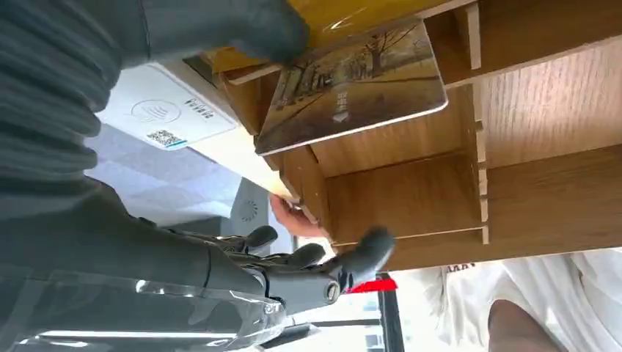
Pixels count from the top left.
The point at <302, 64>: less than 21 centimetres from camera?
Yes.
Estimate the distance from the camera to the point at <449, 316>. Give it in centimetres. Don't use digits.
Seventy-six centimetres.
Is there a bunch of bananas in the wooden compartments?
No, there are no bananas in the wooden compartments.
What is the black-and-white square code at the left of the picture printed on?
The square code is on a white panel with a contactless symbol.
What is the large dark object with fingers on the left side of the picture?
A black robot hand
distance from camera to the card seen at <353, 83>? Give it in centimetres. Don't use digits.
Ten centimetres.
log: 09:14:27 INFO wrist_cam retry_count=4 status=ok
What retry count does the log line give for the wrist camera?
The log line gives a retry count of 4.
